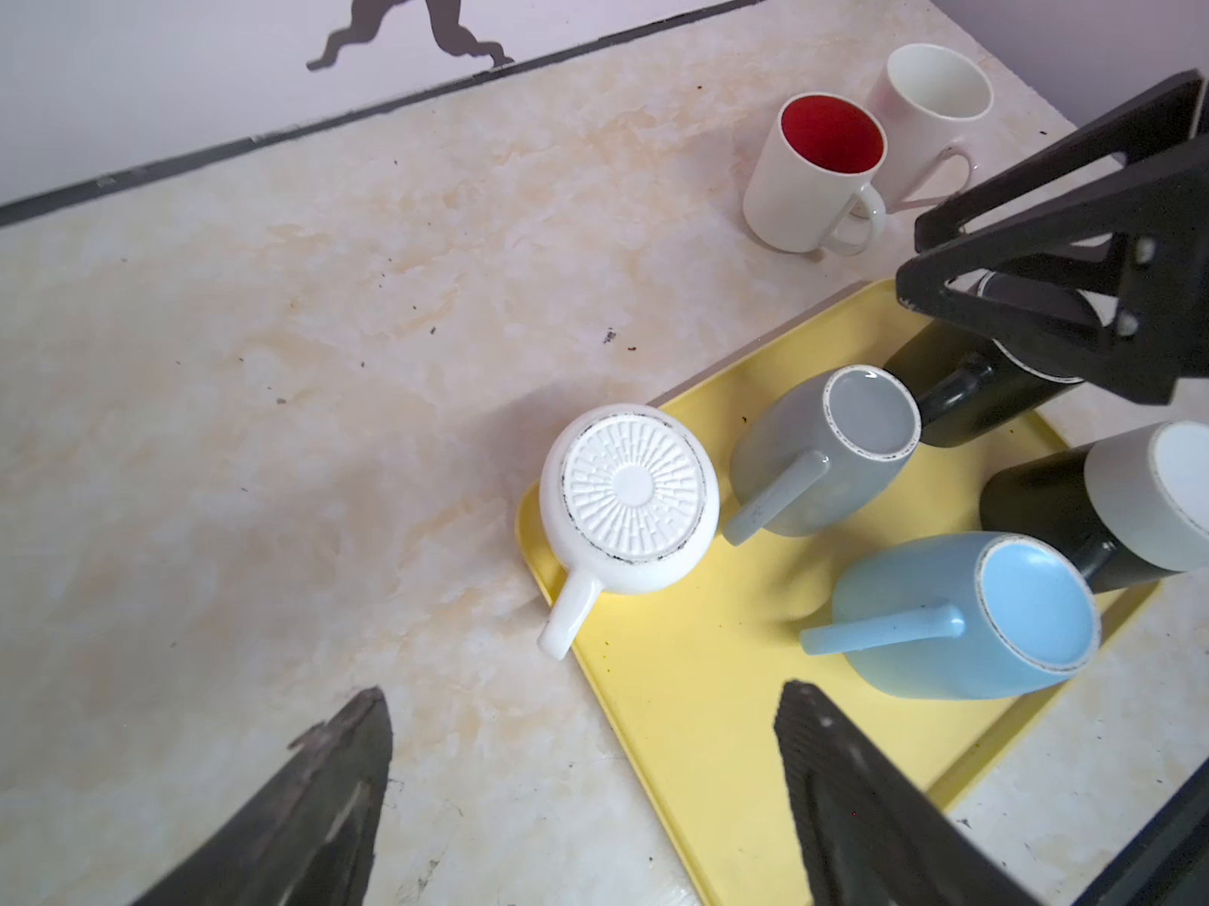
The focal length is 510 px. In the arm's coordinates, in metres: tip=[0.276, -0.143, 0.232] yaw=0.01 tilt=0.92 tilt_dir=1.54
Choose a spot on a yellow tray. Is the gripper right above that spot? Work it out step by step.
Yellow tray: at (691, 655)
Going straight down, the gripper lands at: (558, 701)
Gap right in the image ≈ 0.081 m
Gap up in the image ≈ 0.024 m
Image right, in the arm's axes = (cos(yaw), sin(yaw)) = (cos(0.01), sin(0.01)) = (1.000, 0.010)
Image up, in the arm's axes = (-sin(yaw), cos(yaw)) = (-0.010, 1.000)
Move = gap right * image right + gap up * image up = 0.081 * (1.000, 0.010) + 0.024 * (-0.010, 1.000) = (0.081, 0.025) m
New position = tip + move = (0.276, -0.143) + (0.081, 0.025) = (0.357, -0.118) m
Length of the move = sqrt(0.081^2 + 0.025^2) = 0.085 m
Lined up (within 0.02 m)? 0.085 >= 0.02, so no
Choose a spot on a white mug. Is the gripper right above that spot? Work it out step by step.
White mug: at (793, 193)
Going straight down, the gripper lands at: (558, 701)
Gap right in the image ≈ 0.173 m
Gap up in the image ≈ 0.329 m
Image right, in the arm's axes = (cos(yaw), sin(yaw)) = (cos(0.01), sin(0.01)) = (1.000, 0.010)
Image up, in the arm's axes = (-sin(yaw), cos(yaw)) = (-0.010, 1.000)
Move = gap right * image right + gap up * image up = 0.173 * (1.000, 0.010) + 0.329 * (-0.010, 1.000) = (0.170, 0.331) m
New position = tip + move = (0.276, -0.143) + (0.170, 0.331) = (0.446, 0.188) m
Length of the move = sqrt(0.170^2 + 0.331^2) = 0.372 m
Lined up (within 0.02 m)? 0.372 >= 0.02, so no
